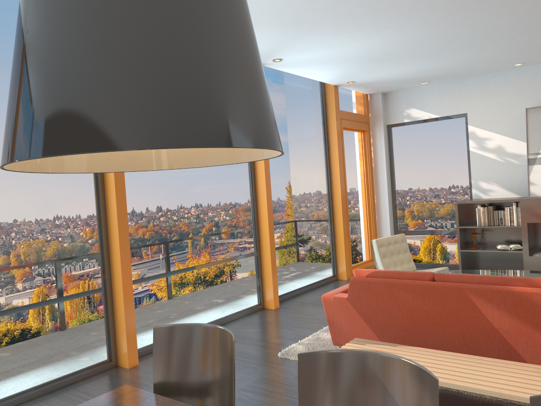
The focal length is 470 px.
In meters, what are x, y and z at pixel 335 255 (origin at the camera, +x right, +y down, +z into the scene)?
(1.07, 0.93, 7.65)

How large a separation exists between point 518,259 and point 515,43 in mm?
3261

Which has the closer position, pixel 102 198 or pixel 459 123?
pixel 102 198

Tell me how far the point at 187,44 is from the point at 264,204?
17.2ft

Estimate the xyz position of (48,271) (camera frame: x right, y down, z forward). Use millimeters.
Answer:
(-1853, 610, 3916)

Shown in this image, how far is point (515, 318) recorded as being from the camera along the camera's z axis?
301cm

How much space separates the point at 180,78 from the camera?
0.77 m

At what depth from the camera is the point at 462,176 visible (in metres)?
7.86

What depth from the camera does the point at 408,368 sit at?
146cm

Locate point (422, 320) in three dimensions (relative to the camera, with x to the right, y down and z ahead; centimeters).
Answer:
(111, 88, 340)

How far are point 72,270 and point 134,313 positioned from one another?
0.68 m

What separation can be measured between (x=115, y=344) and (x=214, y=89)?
410 cm

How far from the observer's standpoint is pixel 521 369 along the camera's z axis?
2810 mm

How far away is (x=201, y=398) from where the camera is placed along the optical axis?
2.00 metres

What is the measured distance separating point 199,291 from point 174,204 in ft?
3.36

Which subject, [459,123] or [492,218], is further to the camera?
[459,123]

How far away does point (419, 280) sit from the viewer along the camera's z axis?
337cm

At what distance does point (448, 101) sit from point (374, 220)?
7.87 feet

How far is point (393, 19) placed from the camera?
469 centimetres

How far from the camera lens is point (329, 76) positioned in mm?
6935

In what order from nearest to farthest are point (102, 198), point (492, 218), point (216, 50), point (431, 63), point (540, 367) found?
point (216, 50)
point (540, 367)
point (102, 198)
point (431, 63)
point (492, 218)

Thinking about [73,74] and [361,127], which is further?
[361,127]

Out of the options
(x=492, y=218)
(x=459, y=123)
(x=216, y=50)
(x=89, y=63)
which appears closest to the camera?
(x=89, y=63)
